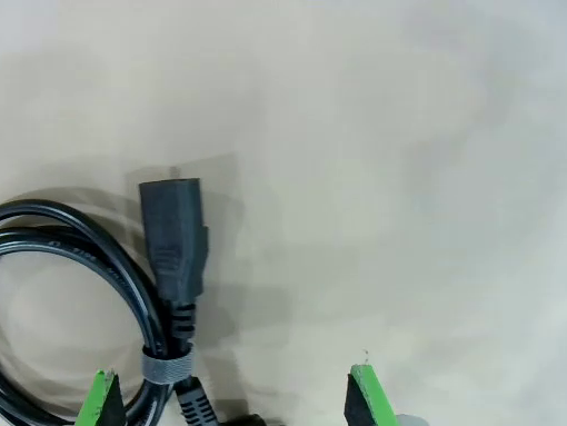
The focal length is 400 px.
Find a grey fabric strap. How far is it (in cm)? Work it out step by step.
Position in the image: (160, 372)
Endpoints: (142, 370), (192, 365)
Apparent span = √((192 − 142)² + (370 − 365)²) = 50 px
True span ≈ 2.0 cm
Depth = focal length × true span ÷ apparent span = 400 × 2.0 ÷ 50 = 16.0 cm
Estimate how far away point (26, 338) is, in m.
0.179
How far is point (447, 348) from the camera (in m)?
0.194
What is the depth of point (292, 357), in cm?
18.9
